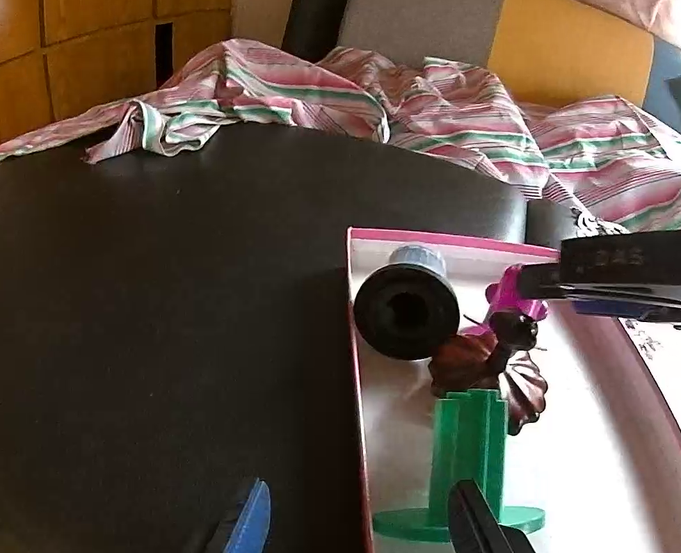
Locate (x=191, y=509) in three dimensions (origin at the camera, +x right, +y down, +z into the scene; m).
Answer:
(-0.072, 0.106, 0.170)

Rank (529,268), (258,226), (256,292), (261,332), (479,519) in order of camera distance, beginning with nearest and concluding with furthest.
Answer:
(479,519)
(529,268)
(261,332)
(256,292)
(258,226)

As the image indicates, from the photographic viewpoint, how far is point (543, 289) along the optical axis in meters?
0.19

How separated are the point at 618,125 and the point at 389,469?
835mm

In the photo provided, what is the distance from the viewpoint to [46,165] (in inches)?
20.18

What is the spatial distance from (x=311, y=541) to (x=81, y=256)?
12.13 inches

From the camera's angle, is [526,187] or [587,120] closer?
[526,187]

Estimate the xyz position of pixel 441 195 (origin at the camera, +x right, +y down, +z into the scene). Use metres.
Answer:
(0.111, -0.093, 0.466)

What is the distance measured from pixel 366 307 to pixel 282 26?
4.626 ft

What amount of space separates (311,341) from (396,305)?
0.06m

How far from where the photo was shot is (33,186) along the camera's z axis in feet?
1.50

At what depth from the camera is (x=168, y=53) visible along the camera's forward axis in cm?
109.6

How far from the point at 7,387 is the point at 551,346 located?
37.6 cm

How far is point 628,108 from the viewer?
716 millimetres

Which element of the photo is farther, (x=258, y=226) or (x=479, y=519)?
(x=258, y=226)

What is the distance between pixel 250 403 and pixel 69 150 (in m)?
0.57

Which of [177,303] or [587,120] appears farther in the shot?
[587,120]

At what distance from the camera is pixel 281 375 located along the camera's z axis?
24.2 cm

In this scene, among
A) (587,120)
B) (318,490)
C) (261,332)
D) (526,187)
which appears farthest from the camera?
(587,120)

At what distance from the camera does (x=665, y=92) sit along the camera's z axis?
757 millimetres

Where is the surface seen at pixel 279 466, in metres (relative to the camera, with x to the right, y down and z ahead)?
(-0.031, 0.092, 0.194)

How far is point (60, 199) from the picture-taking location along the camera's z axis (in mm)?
420

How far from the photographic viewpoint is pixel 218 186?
0.44m
